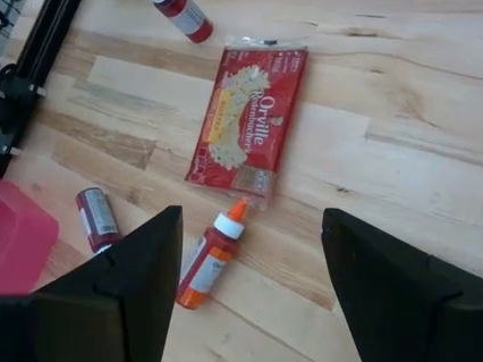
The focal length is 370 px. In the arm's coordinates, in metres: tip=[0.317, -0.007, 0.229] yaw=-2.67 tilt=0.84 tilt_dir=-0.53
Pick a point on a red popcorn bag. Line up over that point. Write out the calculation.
Red popcorn bag: pixel (246, 123)
Spot straight below the gripper: (381, 259)
Error right in the image ≈ -0.111 m
Error up in the image ≈ 0.141 m
Image right, in the arm's axes = (cos(yaw), sin(yaw)) = (cos(-2.67), sin(-2.67)) = (-0.891, -0.454)
Image up, in the arm's axes = (-sin(yaw), cos(yaw)) = (0.454, -0.891)
Move = error right × image right + error up × image up = -0.111 × (-0.891, -0.454) + 0.141 × (0.454, -0.891) = (0.163, -0.075) m
Target = tip + move = (0.317, -0.007) + (0.163, -0.075) = (0.480, -0.082) m
Length of the move = √(0.163² + (-0.075)²) = 0.179 m
Lined up before moving (within 0.02 m)? 0.179 ≥ 0.02, so no
